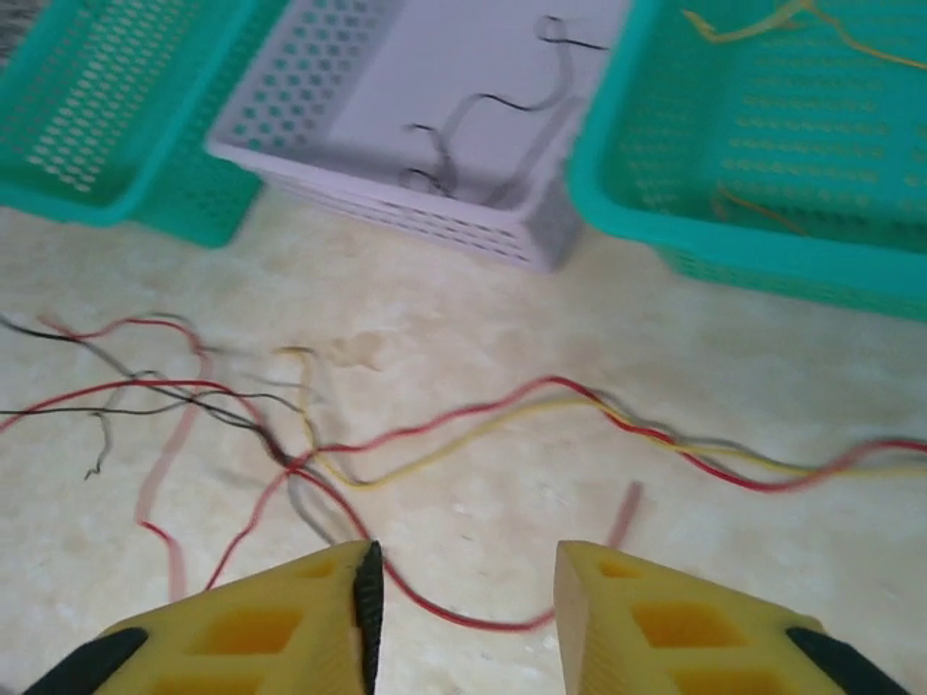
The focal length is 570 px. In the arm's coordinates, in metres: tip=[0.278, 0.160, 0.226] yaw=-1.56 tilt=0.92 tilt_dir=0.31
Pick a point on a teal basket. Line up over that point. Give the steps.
Teal basket: pixel (787, 119)
Going straight down, the gripper lands at: (625, 589)
Gap right in the image ≈ 0.123 m
Gap up in the image ≈ 0.251 m
Image right, in the arm's axes = (cos(yaw), sin(yaw)) = (cos(-1.56), sin(-1.56)) = (0.011, -1.000)
Image up, in the arm's axes = (-sin(yaw), cos(yaw)) = (1.000, 0.011)
Move = gap right × image right + gap up × image up = 0.123 × (0.011, -1.000) + 0.251 × (1.000, 0.011) = (0.252, -0.120) m
Goal = tip + move = (0.278, 0.160) + (0.252, -0.120) = (0.530, 0.040) m
Distance to move = √(0.252² + (-0.120)²) = 0.279 m
Lined up before the move (within 0.02 m)? 0.279 ≥ 0.02, so no
